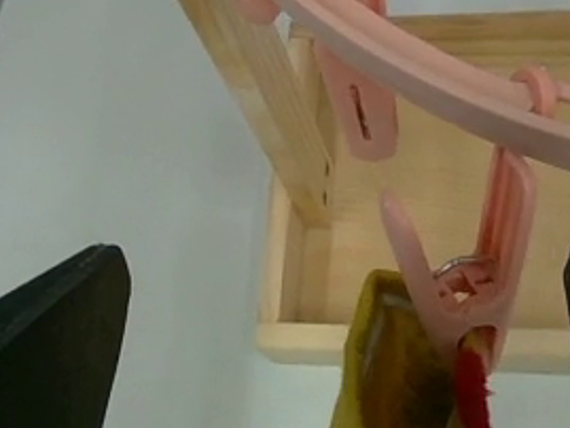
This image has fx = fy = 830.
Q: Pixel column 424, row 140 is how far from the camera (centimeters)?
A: 58.6
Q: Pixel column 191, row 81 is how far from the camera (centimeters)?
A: 65.8
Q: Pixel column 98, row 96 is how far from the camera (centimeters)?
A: 67.3
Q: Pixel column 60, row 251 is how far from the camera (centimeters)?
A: 62.9
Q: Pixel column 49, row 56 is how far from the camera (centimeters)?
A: 70.2
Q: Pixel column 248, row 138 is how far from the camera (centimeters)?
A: 62.6
